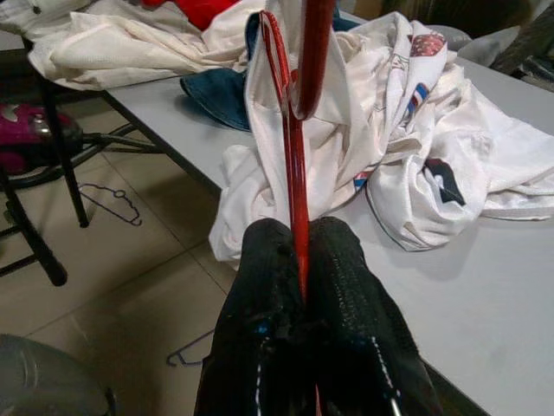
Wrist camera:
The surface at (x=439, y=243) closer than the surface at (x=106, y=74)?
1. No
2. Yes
2. Yes
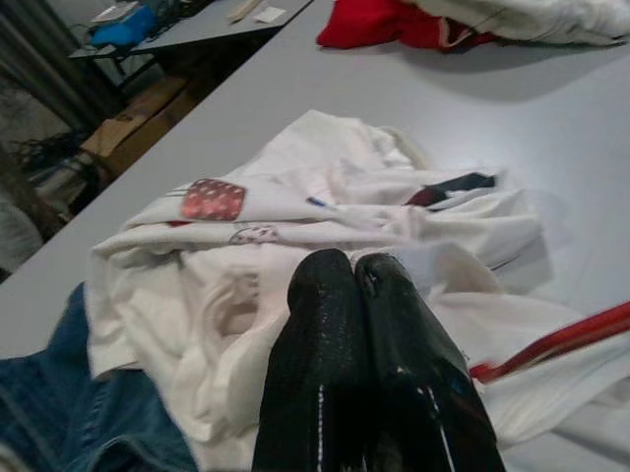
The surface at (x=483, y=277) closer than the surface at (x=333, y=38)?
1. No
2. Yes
2. Yes
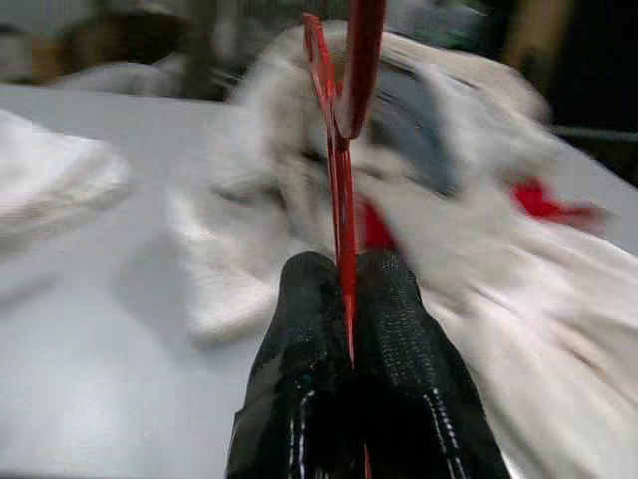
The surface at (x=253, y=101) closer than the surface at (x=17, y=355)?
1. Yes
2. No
2. No
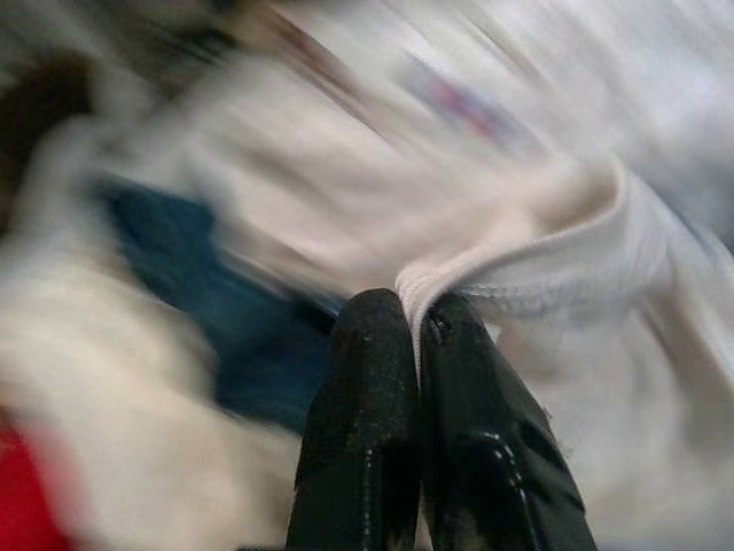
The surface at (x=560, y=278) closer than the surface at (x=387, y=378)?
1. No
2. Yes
1. No
